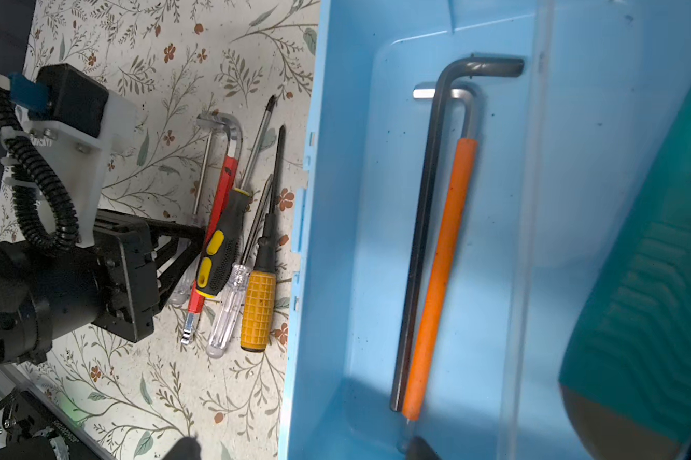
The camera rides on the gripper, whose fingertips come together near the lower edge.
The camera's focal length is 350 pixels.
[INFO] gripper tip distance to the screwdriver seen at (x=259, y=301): 6.5 in
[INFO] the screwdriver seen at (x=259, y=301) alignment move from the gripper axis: left 1.1 in, then down 2.1 in
